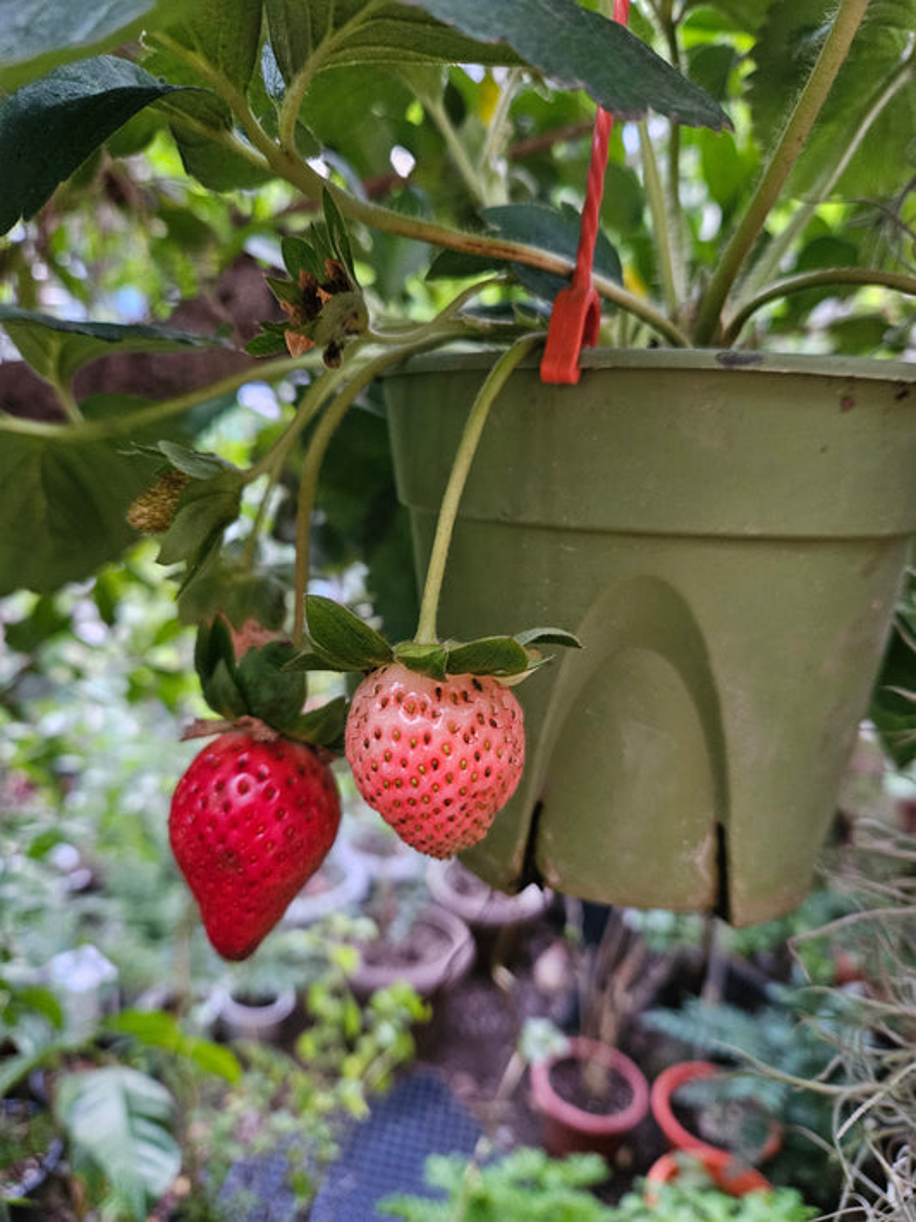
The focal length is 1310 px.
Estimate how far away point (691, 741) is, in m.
0.223
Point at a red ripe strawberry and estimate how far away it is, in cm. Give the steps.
Pixel: (251, 832)
Endpoints: (224, 958), (272, 741)
Size in the image = sqrt((272 - 224)**2 + (958 - 741)**2) = 222 px
Physical size ~ 3.8 cm
Distance from the camera = focal length * physical size / size in the image = 1310 * 3.8 / 222 = 22.4 cm
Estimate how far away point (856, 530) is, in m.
0.212
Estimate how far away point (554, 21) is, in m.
0.163
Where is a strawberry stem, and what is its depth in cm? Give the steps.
Pixel: (459, 480)
Endpoints: (415, 638), (521, 339)
Size in the image = sqrt((521 - 415)**2 + (638 - 339)**2) = 317 px
Physical size ~ 4.9 cm
Distance from the camera = focal length * physical size / size in the image = 1310 * 4.9 / 317 = 20.2 cm
